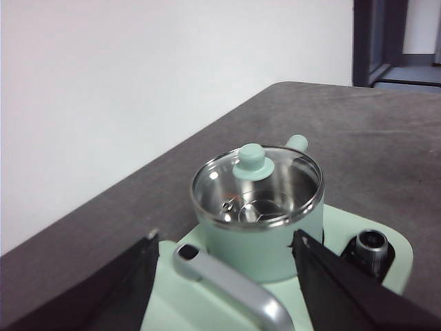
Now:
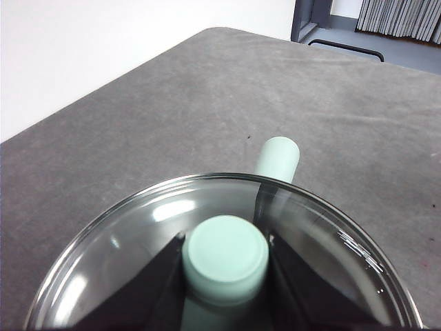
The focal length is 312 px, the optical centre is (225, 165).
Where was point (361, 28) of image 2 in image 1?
[438, 62]
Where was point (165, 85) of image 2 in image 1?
[242, 123]
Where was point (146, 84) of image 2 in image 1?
[230, 124]
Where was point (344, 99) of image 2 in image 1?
[370, 120]
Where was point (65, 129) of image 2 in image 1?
[184, 152]
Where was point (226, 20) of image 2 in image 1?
[288, 76]
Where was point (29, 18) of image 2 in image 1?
[167, 92]
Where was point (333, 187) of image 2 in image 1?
[349, 173]
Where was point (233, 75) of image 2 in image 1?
[289, 112]
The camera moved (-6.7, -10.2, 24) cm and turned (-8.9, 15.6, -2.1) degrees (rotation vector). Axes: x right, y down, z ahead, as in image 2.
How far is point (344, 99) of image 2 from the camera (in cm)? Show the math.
Match in image 1: (370, 120)
Lens distortion: small
Without the rotation = (370, 120) rotated by (8.9, -15.6, 2.1) degrees = (281, 78)
Shift in x = 281 - 344 = -63 px
Pixels from centre = 281 - 225 = 56 px
Depth = (focal length × move right - pixels from centre × move ahead) / shift = (312 × (-6.7) - 56 × 24) / (-63) = (-2090.4 - 1344) / (-63) = -3434.4 / (-63) = 54.5 cm
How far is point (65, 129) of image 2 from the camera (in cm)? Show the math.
Match in image 1: (184, 152)
Lens distortion: small
Without the rotation = (184, 152) rotated by (8.9, -15.6, 2.1) degrees = (92, 96)
Shift in y = 96 - 129 = -33 px
Pixels from centre = 96 - 165 = -69 px
Depth = (focal length × move down - pixels from centre × move ahead) / shift = (312 × (-10.2) - (-69) × 24) / (-33) = (-3182.4 - (-1656)) / (-33) = -1526.4 / (-33) = 46.3 cm
